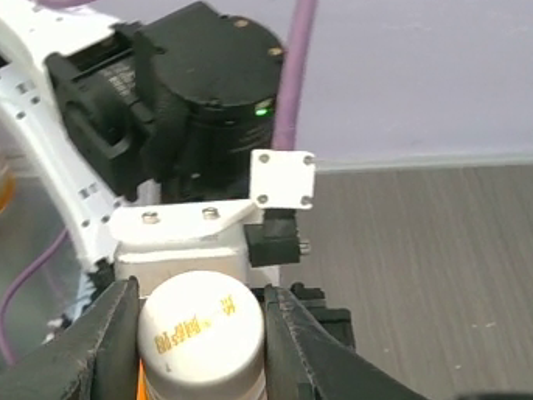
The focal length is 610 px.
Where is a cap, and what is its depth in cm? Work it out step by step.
Position in the image: (202, 327)
Edge pixels: (142, 359), (262, 356)
Span in the image = sqrt((262 - 142)^2 + (359 - 356)^2) = 120 px
Physical span ≈ 2.6 cm
Depth = focal length * physical span / span in the image = 610 * 2.6 / 120 = 13.2 cm
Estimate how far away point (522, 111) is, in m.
0.827
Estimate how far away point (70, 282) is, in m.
0.731
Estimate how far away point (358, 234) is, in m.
0.742
